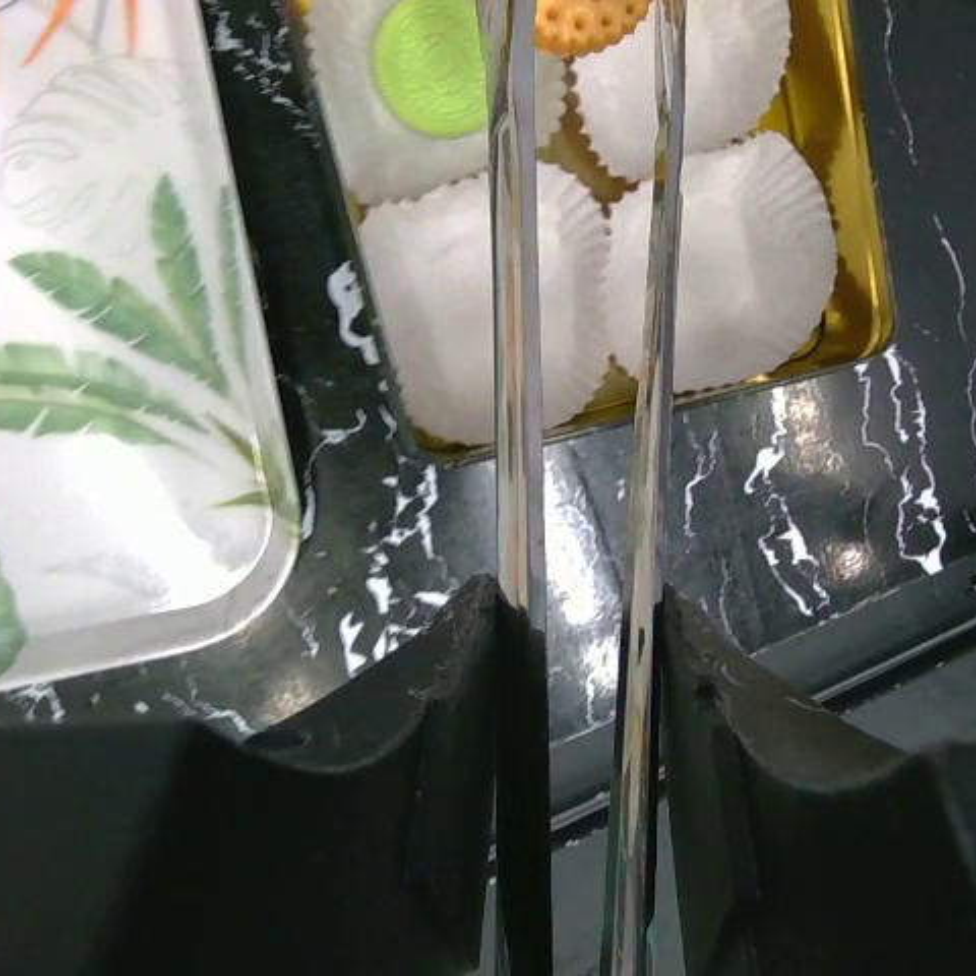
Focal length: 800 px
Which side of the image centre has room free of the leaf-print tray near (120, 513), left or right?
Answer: right
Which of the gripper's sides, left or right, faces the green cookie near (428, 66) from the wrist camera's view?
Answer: left
